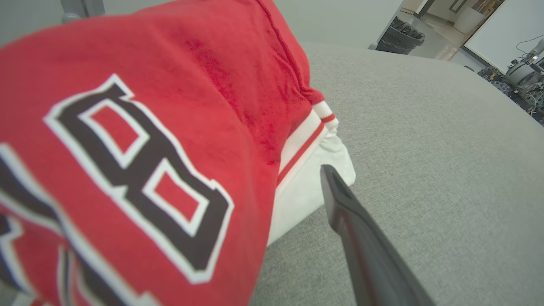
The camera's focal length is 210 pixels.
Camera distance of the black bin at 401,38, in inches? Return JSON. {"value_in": 33.8}
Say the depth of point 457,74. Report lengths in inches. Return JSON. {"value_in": 18.8}
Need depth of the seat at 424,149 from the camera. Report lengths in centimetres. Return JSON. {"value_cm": 22.7}
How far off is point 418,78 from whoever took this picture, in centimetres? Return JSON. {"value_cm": 36.1}
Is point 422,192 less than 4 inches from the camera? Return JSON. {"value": false}
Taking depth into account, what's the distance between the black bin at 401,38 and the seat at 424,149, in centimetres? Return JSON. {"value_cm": 87.9}
